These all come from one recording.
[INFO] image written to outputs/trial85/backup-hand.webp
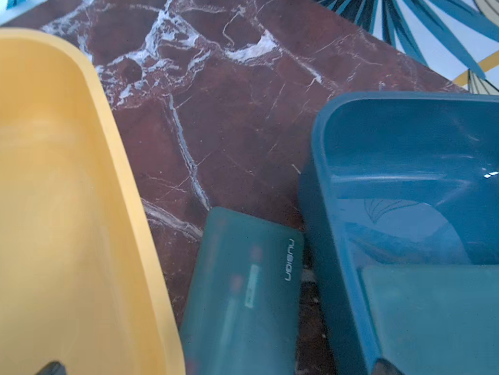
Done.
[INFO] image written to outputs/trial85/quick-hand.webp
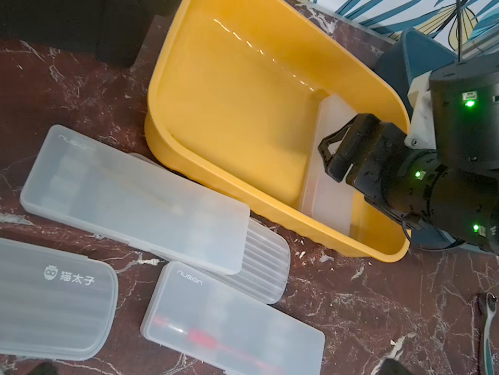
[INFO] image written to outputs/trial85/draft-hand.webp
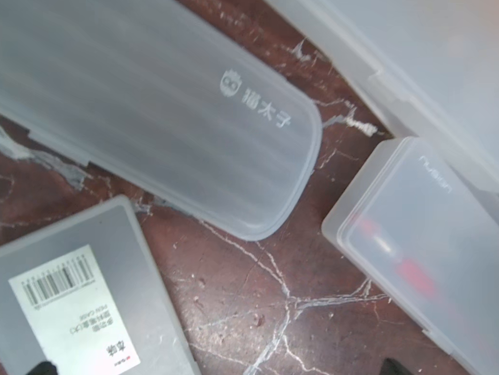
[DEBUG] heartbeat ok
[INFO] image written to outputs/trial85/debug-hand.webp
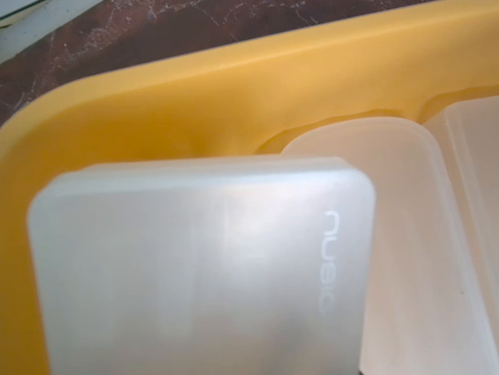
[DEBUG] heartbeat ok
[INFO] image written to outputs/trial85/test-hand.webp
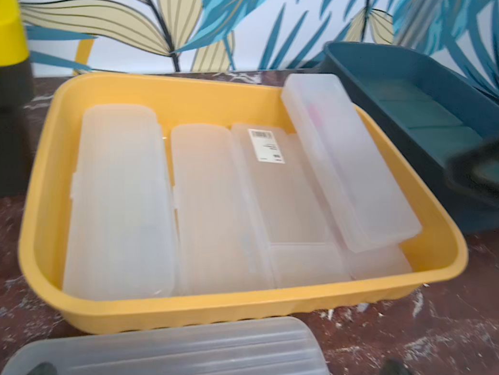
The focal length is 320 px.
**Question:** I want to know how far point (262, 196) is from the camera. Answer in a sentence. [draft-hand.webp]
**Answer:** From the lens, point (262, 196) is about 6.3 inches away.

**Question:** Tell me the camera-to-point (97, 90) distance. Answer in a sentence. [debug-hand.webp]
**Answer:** Looking through the camera, point (97, 90) is about 3.9 inches away.

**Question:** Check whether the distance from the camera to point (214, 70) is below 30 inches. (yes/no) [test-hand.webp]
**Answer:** Yes.

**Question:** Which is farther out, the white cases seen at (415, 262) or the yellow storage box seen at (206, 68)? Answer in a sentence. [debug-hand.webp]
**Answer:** Given the white cases seen at (415, 262) and the yellow storage box seen at (206, 68), the farther one from the lens is the white cases.

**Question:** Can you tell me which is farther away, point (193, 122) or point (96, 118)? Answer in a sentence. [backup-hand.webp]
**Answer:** Of the two, point (193, 122) and point (96, 118), the farther is point (193, 122).

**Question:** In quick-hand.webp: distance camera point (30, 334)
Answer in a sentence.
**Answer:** Relative to the camera, point (30, 334) sits at a depth of 8.9 inches.

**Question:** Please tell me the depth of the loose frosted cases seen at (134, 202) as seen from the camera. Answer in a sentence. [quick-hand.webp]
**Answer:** Seen from the camera, the loose frosted cases seen at (134, 202) lies at a depth of 10.7 inches.

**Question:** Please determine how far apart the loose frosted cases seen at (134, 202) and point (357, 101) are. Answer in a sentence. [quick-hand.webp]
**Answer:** Point (357, 101) lies at a distance from the loose frosted cases seen at (134, 202) of about 14.6 inches.

